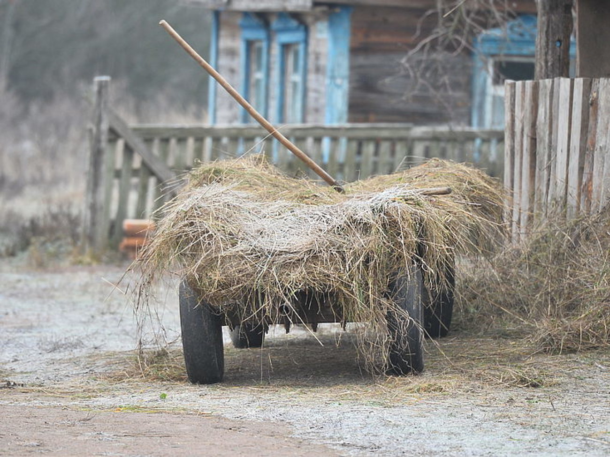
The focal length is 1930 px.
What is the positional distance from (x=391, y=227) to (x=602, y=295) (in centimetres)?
240

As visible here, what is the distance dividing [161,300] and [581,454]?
36.1ft

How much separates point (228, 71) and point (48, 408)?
75.0 feet

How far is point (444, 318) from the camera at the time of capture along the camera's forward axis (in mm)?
14266

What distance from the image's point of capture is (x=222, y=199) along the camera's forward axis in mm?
11359

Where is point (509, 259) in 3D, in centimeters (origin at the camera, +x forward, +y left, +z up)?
(1452, -154, -23)

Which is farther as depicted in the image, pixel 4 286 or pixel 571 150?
pixel 4 286

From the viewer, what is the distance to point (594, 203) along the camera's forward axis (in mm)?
13602

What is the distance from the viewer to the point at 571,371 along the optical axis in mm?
11383

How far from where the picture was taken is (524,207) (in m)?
15.4

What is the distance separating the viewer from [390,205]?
10719mm

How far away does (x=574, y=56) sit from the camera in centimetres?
2783

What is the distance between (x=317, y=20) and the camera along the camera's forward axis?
28.3 m

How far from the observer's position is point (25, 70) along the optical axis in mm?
72250

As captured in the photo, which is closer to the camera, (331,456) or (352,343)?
(331,456)

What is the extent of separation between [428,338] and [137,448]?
6.05 metres

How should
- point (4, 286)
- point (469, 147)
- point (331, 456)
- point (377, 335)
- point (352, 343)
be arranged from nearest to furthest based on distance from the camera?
point (331, 456)
point (377, 335)
point (352, 343)
point (4, 286)
point (469, 147)

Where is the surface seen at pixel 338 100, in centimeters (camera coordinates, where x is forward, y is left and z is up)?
(2769, -48, 185)

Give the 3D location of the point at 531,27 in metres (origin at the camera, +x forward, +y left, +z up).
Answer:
(28.02, -3.29, 2.93)

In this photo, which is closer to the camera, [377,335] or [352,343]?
[377,335]

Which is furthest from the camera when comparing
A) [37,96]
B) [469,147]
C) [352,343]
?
[37,96]

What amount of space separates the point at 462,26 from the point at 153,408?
16.7 metres

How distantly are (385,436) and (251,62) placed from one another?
2417cm
